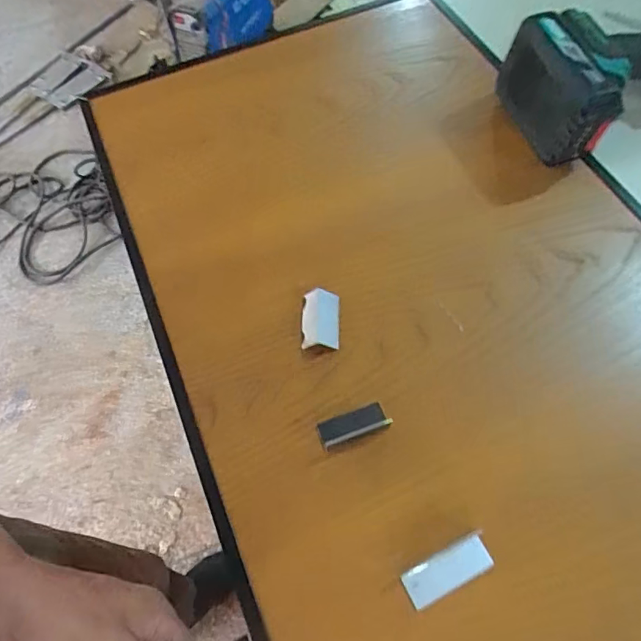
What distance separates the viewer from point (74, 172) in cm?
174.2

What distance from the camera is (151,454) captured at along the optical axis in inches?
51.30

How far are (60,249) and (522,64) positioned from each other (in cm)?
161.7

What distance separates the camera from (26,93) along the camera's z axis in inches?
78.56

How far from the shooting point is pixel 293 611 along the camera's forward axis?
0.283 meters

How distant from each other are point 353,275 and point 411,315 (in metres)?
0.058

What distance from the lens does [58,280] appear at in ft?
5.177

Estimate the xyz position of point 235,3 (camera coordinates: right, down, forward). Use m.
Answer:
(-0.301, -1.123, 1.688)

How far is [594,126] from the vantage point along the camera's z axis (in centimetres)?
36.8

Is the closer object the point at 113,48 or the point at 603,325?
the point at 603,325

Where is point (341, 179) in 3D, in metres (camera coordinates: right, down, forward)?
(0.020, -0.136, 0.462)

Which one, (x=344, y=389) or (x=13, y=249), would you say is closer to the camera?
(x=344, y=389)

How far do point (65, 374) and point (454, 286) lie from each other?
1359 mm

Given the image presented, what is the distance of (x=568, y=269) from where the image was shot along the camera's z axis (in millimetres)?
374

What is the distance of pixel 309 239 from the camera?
0.409m

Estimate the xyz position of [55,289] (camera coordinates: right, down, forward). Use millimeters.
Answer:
(-869, -101, 1563)

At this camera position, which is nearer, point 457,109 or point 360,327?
point 360,327

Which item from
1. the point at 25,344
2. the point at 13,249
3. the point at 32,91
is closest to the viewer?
the point at 25,344

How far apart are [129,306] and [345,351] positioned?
131.3 centimetres

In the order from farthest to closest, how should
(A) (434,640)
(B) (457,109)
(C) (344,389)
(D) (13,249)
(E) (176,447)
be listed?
(D) (13,249) → (E) (176,447) → (B) (457,109) → (C) (344,389) → (A) (434,640)

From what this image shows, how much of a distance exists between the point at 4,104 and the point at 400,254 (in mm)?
2283

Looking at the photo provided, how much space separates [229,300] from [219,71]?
0.270 metres

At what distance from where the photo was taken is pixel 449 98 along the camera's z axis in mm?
468
